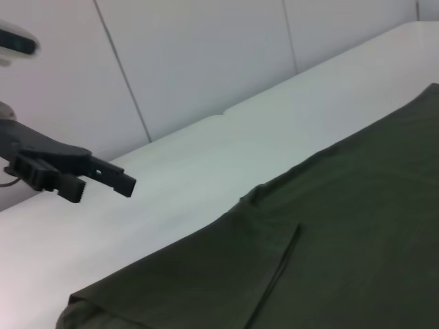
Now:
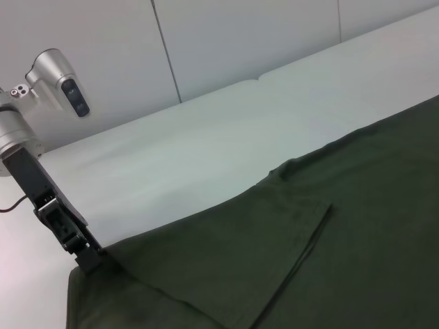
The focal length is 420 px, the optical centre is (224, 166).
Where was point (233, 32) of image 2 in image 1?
[195, 71]
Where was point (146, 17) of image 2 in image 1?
[110, 63]
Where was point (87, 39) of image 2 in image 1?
[53, 89]
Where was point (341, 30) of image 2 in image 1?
[296, 63]
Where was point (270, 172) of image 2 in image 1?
[241, 198]
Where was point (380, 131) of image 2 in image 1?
[339, 152]
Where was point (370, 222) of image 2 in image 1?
[336, 237]
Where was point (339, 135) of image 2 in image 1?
[302, 159]
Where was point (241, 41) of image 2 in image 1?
[204, 79]
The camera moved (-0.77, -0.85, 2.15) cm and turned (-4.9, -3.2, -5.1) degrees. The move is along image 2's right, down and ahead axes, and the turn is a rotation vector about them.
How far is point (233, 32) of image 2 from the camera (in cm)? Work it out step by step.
Match in image 1: (195, 71)
Lens distortion: small
With the camera's turn undone = (195, 71) rotated by (4.9, 3.2, 5.1) degrees = (228, 31)
Parallax in x = 228 - 233 = -5 px, too small to triangulate
Estimated depth: about 82.1 cm
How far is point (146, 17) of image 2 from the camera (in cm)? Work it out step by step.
Match in image 1: (110, 63)
Lens distortion: small
With the camera's turn undone = (110, 63) rotated by (4.9, 3.2, 5.1) degrees = (143, 17)
Parallax in x = 143 - 146 = -3 px, too small to triangulate
Estimated depth: about 74.7 cm
